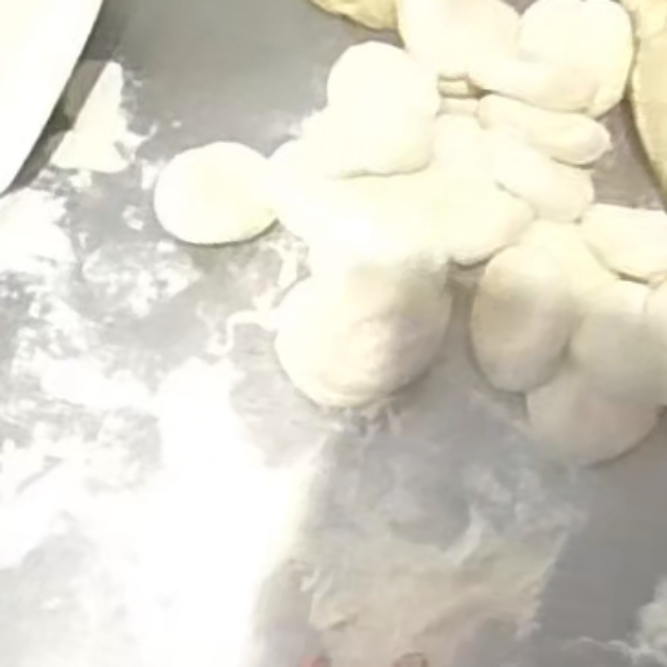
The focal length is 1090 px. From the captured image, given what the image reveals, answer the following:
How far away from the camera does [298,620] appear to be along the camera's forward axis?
48.7 centimetres

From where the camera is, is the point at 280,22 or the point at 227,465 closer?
the point at 227,465

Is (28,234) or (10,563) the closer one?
(10,563)

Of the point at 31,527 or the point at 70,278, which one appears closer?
the point at 31,527

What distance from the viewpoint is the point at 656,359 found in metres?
0.491

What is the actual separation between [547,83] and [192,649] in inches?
12.99

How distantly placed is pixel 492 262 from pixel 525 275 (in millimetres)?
17

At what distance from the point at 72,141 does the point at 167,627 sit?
26.4cm

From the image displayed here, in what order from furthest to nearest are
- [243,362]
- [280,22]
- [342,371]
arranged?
[280,22]
[243,362]
[342,371]

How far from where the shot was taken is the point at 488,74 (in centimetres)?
56.8

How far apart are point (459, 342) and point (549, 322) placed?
0.163 ft

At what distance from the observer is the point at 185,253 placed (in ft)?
1.819

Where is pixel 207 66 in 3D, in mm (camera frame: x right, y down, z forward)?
(-70, -148, 606)

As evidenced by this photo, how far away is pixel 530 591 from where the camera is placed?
1.620ft

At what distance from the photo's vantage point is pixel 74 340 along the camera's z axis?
1.759 ft

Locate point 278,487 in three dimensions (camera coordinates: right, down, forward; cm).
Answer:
(-2.6, 7.2, 51.2)

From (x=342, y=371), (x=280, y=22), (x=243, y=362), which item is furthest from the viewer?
(x=280, y=22)

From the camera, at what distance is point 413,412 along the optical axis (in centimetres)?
52.9

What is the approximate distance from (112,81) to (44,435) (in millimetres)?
206

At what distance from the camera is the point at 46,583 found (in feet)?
1.601

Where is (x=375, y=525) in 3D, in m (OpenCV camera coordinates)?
(0.019, 0.089, 0.506)

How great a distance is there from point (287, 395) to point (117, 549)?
0.108m

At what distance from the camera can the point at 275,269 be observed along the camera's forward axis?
1.818 ft
